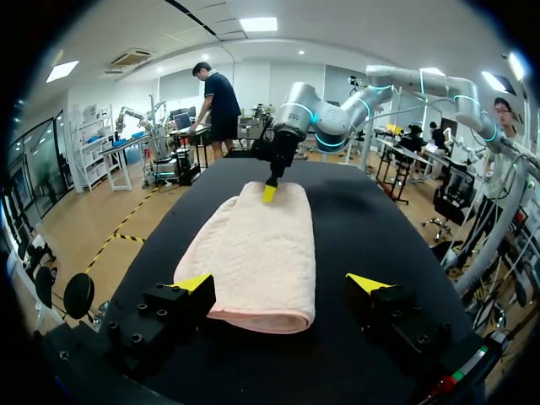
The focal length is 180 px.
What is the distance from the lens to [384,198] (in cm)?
52.8

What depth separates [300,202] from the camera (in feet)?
1.319

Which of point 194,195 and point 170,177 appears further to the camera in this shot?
point 170,177

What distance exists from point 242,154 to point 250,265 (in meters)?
1.765

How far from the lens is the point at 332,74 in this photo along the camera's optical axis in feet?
10.271

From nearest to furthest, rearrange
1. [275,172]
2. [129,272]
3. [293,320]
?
1. [293,320]
2. [129,272]
3. [275,172]

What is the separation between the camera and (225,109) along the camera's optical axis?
5.244 feet

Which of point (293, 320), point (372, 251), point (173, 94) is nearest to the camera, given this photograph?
point (293, 320)

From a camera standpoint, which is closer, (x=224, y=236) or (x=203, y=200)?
(x=224, y=236)

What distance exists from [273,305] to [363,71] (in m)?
4.831

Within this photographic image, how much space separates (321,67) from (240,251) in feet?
14.522

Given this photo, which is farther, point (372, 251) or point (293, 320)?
point (372, 251)

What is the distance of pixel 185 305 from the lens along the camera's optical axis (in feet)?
0.220

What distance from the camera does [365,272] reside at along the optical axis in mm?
283

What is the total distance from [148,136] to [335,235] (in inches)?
115.03

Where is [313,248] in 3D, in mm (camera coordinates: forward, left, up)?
(289, -60, -65)

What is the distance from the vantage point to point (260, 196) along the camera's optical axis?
43.0 centimetres

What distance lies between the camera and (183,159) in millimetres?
2122

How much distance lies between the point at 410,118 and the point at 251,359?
17.847ft

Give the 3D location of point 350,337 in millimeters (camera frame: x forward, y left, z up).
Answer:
(182, -100, -175)

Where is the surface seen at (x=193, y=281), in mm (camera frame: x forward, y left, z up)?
(91, 49, -42)

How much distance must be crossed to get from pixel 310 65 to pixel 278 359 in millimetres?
4537

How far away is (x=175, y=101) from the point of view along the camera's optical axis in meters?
3.538
